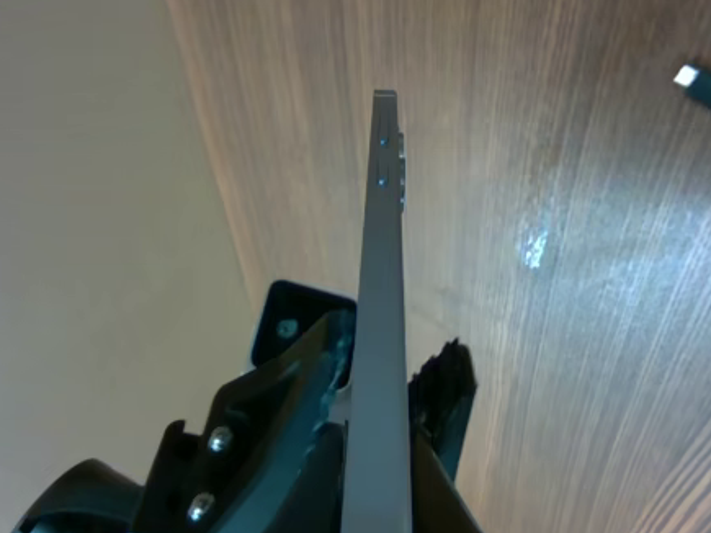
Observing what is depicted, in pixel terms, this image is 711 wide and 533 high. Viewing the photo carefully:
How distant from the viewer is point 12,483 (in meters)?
0.573

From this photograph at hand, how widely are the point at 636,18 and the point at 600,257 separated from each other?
0.128 m

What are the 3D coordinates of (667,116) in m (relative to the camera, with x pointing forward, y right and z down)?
(0.230, 0.140, -0.067)

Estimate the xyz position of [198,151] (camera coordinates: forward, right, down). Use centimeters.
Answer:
(57.3, -16.8, -12.4)

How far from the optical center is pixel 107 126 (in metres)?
0.493

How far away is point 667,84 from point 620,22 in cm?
3.4

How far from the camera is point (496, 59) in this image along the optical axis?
10.92 inches

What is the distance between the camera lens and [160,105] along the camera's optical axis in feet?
1.712

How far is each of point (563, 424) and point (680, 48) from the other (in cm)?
27.9

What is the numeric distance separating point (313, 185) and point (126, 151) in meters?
0.193

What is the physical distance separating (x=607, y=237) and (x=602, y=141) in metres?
0.056

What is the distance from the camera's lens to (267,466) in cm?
12.5

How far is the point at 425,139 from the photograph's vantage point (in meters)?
0.345

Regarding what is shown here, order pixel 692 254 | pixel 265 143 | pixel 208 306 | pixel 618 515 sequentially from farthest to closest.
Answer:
pixel 208 306 → pixel 265 143 → pixel 618 515 → pixel 692 254

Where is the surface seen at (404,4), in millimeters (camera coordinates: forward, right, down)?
(301, 28, -151)

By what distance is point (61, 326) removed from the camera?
541mm

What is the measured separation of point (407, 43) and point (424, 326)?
23.9cm

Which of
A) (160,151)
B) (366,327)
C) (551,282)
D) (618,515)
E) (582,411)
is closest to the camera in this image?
(366,327)

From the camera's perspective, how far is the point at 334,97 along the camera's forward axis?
387mm

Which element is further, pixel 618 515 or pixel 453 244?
pixel 618 515

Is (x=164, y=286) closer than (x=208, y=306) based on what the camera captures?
Yes

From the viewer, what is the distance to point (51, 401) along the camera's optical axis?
1.860 ft
